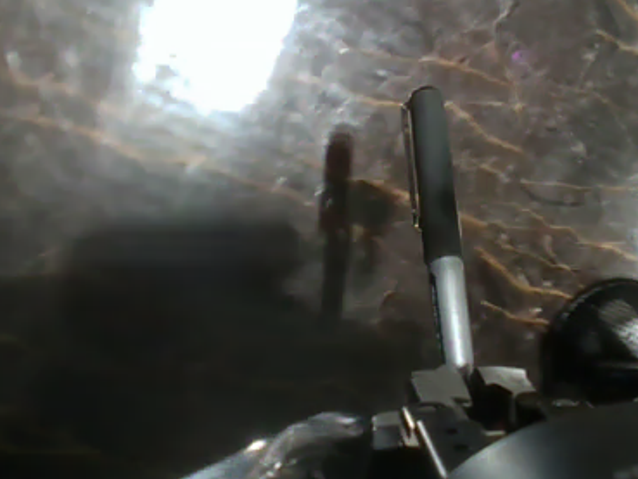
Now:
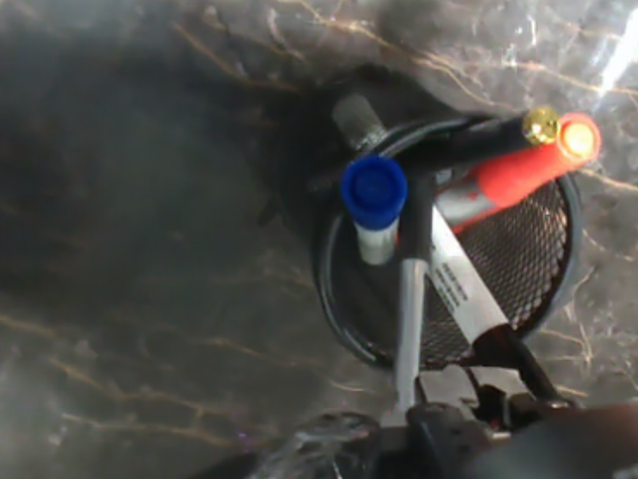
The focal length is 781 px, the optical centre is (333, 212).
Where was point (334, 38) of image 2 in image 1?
[592, 255]
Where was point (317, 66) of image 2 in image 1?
[580, 276]
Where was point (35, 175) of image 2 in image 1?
[369, 363]
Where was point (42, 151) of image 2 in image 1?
[376, 344]
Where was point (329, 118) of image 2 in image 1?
[595, 317]
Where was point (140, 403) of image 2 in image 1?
out of view
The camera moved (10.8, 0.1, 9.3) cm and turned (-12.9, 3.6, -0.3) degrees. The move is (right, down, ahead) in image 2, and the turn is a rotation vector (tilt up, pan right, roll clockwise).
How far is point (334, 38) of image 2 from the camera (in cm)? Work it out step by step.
Match in image 1: (592, 255)
Lens distortion: small
Corrected for the turn = (592, 255) rotated by (12.9, -3.6, 0.3) degrees = (542, 80)
Disparity in x = 542 - 334 = 208 px
Pixels from centre = 542 - 333 = 209 px
Depth = (focal length * move right - pixels from centre * move ahead) / disparity = (781 * 10.8 - 209 * 9.3) / 208 = (8434.8 - 1943.7) / 208 = 6491.1 / 208 = 31.2 cm
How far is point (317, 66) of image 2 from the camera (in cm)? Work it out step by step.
Match in image 1: (580, 276)
Lens distortion: small
Corrected for the turn = (580, 276) rotated by (12.9, -3.6, 0.3) degrees = (528, 101)
Disparity in x = 528 - 317 = 211 px
Pixels from centre = 528 - 333 = 195 px
Depth = (focal length * move right - pixels from centre * move ahead) / disparity = (781 * 10.8 - 195 * 9.3) / 211 = (8434.8 - 1813.5) / 211 = 6621.3 / 211 = 31.4 cm
